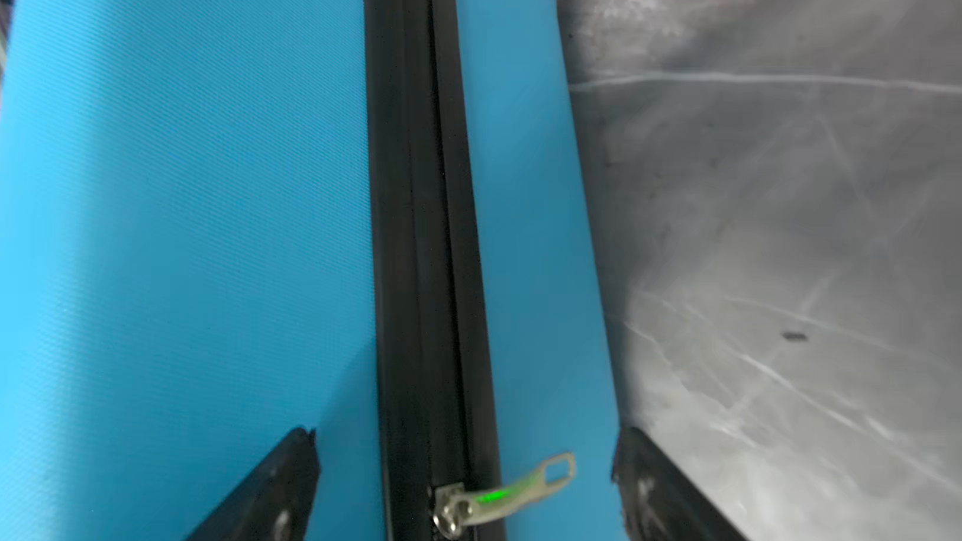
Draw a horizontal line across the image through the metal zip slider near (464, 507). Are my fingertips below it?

no

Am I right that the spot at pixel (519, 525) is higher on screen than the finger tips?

no

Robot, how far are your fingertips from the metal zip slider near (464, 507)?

19 millimetres

